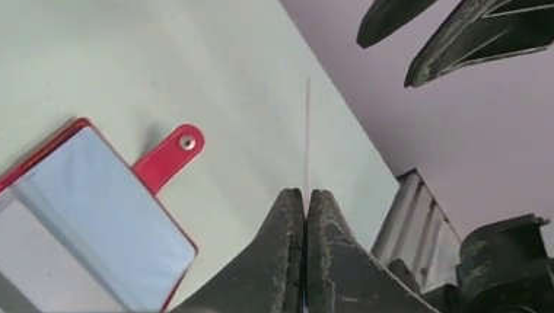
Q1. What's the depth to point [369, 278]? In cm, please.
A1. 9.2 cm

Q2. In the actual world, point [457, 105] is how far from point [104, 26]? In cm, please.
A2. 46.9 cm

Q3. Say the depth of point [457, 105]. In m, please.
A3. 0.749 m

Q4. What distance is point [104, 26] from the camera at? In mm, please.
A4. 422 mm

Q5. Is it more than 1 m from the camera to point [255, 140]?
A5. Nope

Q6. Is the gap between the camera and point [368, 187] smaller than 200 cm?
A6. Yep

